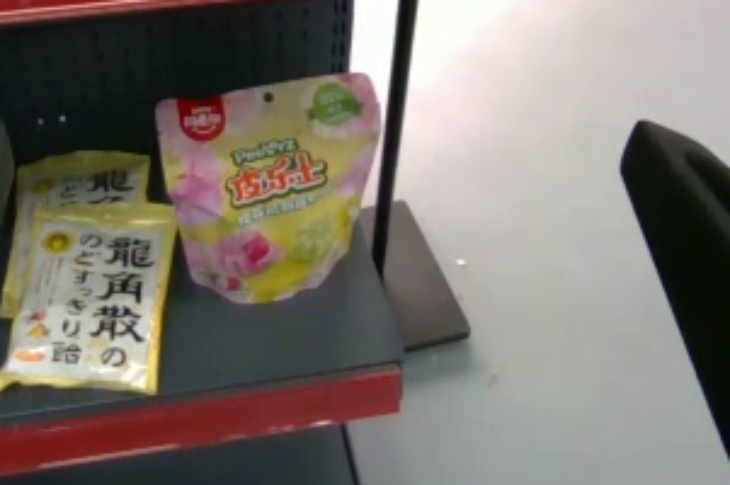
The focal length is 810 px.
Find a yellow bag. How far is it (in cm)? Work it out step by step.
Location: (95, 299)
Edge pixels: (27, 291), (161, 308)
Size in pixels = √((161 − 27)² + (308 − 291)²) = 135 px
Actual size ≈ 11.9 cm
Distance = focal length × actual size ÷ size in pixels = 810 × 11.9 ÷ 135 = 71.4 cm
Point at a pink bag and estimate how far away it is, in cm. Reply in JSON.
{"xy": [267, 190], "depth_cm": 64.5}
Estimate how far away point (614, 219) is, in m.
1.461
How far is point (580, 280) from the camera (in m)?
1.372
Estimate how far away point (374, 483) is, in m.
1.125
